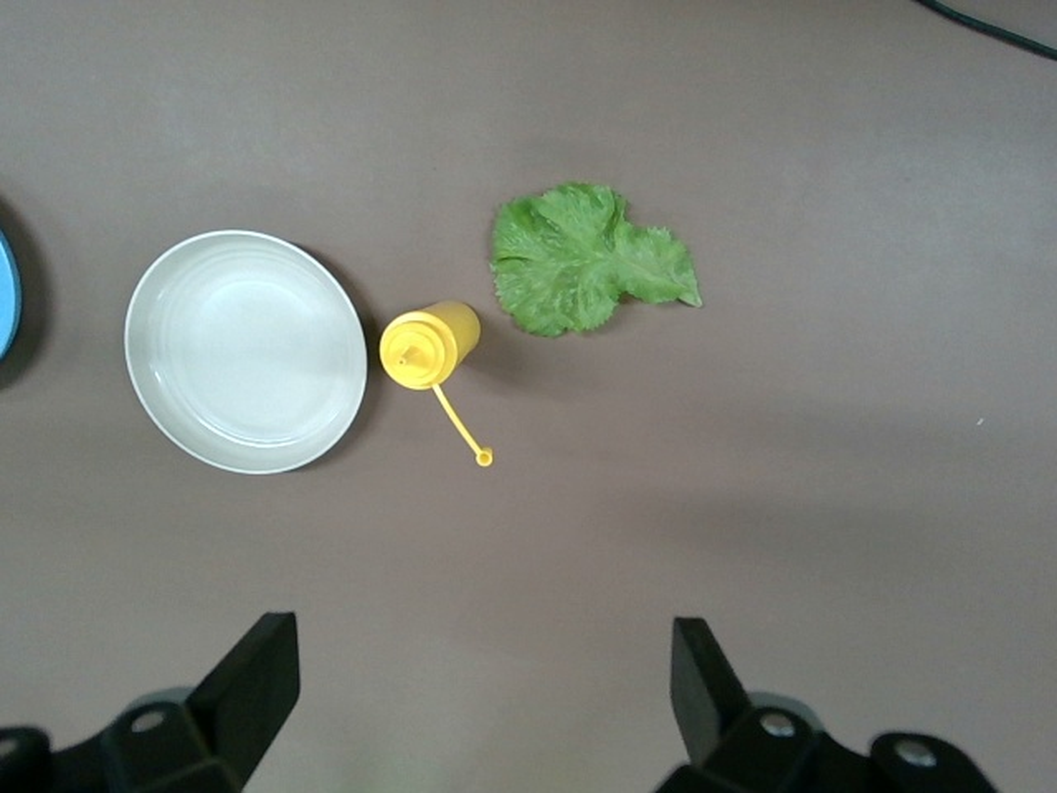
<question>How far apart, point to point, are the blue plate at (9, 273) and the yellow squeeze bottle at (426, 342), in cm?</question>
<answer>They're about 38.4 cm apart.</answer>
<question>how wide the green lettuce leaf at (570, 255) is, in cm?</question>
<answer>The green lettuce leaf at (570, 255): about 14.2 cm.</answer>
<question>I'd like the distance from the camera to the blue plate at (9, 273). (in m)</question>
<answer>Estimated at 0.506 m.</answer>
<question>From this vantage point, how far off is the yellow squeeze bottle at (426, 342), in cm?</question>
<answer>I'd estimate 37.7 cm.</answer>
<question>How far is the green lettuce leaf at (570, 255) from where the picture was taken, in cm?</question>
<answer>Maybe 49.7 cm.</answer>
